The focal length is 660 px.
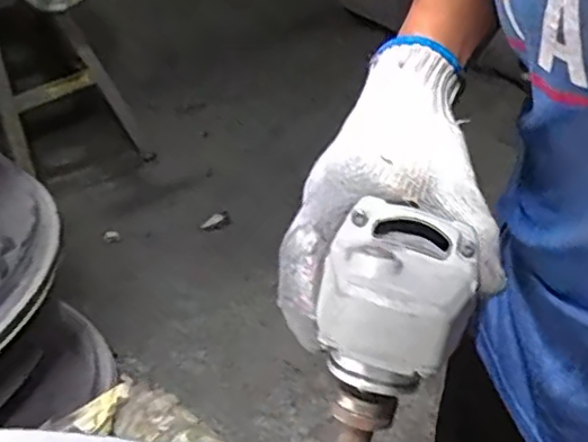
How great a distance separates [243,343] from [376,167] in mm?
1356

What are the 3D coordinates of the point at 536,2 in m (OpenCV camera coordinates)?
(0.096, -0.085, 0.257)

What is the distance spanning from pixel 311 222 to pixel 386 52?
0.409ft

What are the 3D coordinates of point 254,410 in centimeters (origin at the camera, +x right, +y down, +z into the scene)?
(-8.6, 41.8, 144.7)

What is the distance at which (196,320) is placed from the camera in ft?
5.71

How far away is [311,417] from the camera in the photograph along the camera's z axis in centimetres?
141.9

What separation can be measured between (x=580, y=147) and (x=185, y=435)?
1.116ft

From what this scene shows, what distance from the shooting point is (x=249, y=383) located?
1.50 metres

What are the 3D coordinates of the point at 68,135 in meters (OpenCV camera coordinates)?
(-0.739, -0.274, 2.418)

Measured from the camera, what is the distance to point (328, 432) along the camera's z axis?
1381mm

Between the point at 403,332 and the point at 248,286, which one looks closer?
the point at 403,332

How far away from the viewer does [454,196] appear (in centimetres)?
34.6

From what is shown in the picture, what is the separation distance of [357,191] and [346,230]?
0.03 meters

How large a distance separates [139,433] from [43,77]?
182.1cm

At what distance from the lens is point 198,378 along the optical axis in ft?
5.11

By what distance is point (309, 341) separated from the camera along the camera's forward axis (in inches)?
12.56

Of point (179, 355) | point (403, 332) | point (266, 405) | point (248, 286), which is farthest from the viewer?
point (248, 286)

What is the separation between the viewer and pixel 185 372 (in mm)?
1580

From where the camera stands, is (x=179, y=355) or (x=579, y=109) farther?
(x=179, y=355)

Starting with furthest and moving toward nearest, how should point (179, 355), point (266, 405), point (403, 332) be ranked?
point (179, 355), point (266, 405), point (403, 332)

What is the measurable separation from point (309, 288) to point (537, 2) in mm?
160

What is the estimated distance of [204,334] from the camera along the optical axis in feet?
5.57
